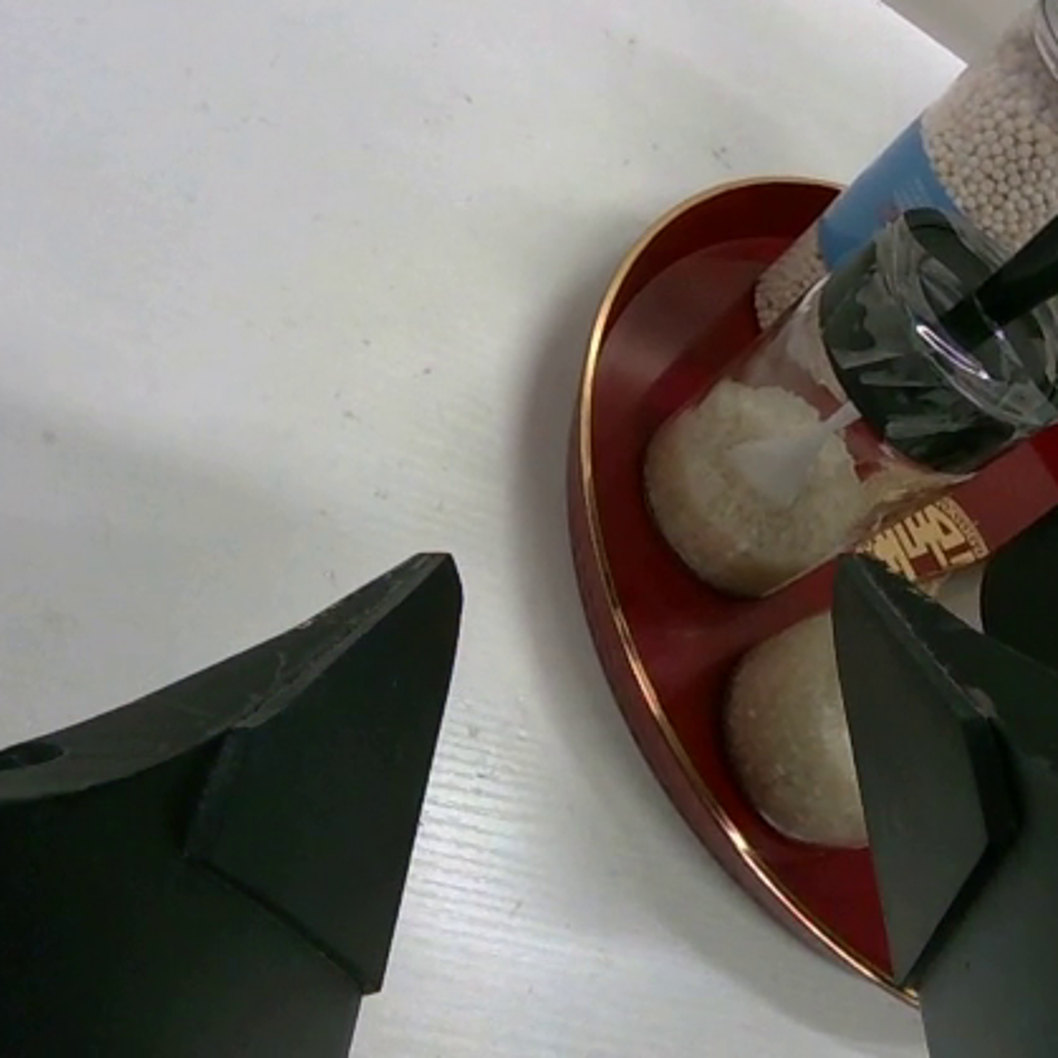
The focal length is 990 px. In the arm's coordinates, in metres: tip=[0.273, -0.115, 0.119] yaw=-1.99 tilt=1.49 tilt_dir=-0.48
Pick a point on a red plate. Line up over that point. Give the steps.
Red plate: at (677, 306)
Where the gripper would land: (391, 759)
Error right in the image ≈ 0.071 m
Error up in the image ≈ 0.164 m
Image right, in the arm's axes = (cos(yaw), sin(yaw)) = (cos(-1.99), sin(-1.99)) = (-0.407, -0.913)
Image up, in the arm's axes = (-sin(yaw), cos(yaw)) = (0.913, -0.407)
Move = error right × image right + error up × image up = 0.071 × (-0.407, -0.913) + 0.164 × (0.913, -0.407) = (0.121, -0.132) m
New position = tip + move = (0.273, -0.115) + (0.121, -0.132) = (0.394, -0.247) m
Length of the move = √(0.121² + (-0.132)²) = 0.179 m
Lined up already (within 0.02 m)? 0.179 ≥ 0.02, so no
